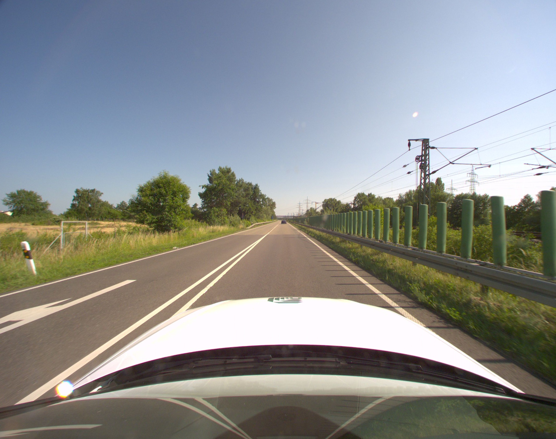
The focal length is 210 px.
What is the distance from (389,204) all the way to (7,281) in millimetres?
82733

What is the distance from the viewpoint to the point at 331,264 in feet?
22.9

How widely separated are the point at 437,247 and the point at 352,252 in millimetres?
3826

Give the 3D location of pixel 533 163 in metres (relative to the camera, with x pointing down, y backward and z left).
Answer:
(-4.58, -17.75, -21.49)

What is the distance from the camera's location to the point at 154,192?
53.6 ft

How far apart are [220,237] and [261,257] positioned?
1139 cm

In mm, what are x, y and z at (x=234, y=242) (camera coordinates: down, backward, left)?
(1655, -14076, 3217)

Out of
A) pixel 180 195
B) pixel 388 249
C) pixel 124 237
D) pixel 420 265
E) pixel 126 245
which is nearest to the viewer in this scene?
pixel 420 265

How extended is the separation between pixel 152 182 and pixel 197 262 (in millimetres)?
12595

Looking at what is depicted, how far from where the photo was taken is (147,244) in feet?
40.6

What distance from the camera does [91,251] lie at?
9.45m

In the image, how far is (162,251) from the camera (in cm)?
1055

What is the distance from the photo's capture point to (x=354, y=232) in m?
10.9

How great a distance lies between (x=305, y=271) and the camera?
6190mm

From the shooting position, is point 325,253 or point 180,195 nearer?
point 325,253

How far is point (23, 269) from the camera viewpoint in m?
5.58

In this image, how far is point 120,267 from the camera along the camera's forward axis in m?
6.96

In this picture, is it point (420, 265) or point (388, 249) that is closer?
point (420, 265)

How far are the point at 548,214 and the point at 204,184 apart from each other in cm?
3837

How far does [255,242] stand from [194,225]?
1203 centimetres

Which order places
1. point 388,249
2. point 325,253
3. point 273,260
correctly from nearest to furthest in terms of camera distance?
point 388,249 → point 273,260 → point 325,253

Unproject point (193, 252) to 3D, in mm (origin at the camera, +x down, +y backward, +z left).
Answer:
(1616, -9830, 4193)

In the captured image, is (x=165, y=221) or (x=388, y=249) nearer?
(x=388, y=249)
